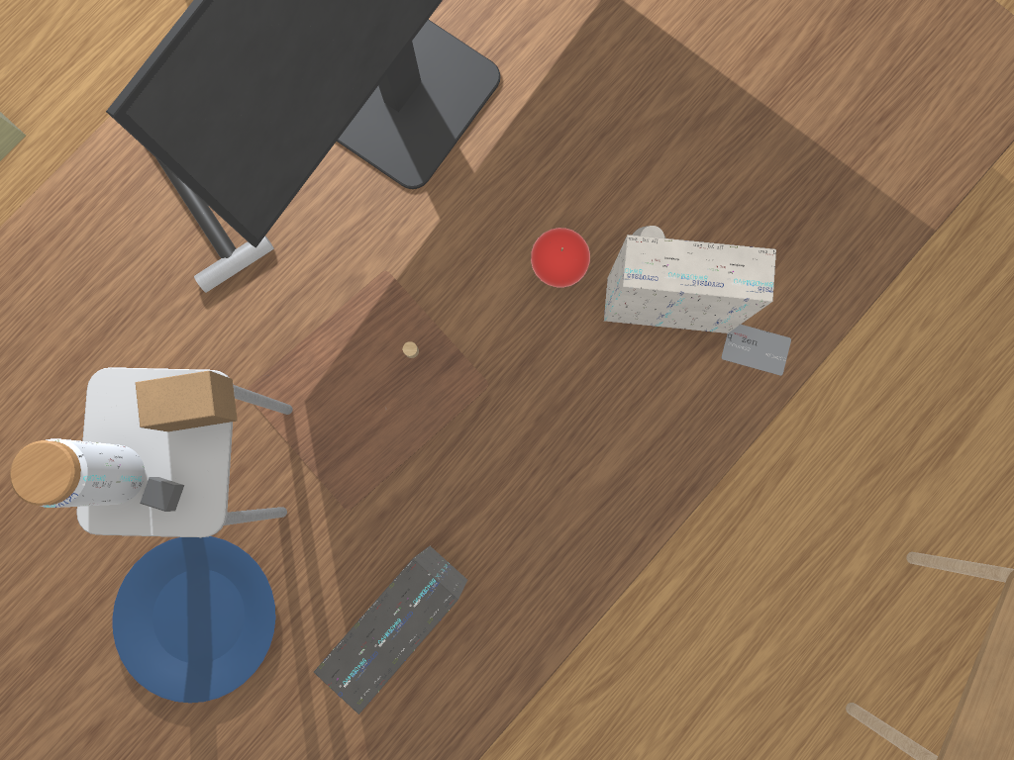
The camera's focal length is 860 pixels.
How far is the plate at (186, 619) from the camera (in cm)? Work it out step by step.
Physical size ≈ 21.0 cm
Endpoints: (113, 619), (274, 619)
Size in the image = 274 − 113 = 161 px
Distance from the camera = focal length × physical size ÷ size in the image = 860 × 21.0 ÷ 161 = 112.2 cm
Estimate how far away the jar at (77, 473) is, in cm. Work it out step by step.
Physical size ≈ 5.8 cm
Endpoints: (77, 440), (77, 506)
Size in the image = 506 − 440 = 66 px
Distance from the camera = focal length × physical size ÷ size in the image = 860 × 5.8 ÷ 66 = 75.6 cm
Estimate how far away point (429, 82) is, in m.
1.220
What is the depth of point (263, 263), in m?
1.200
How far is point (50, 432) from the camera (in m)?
1.174
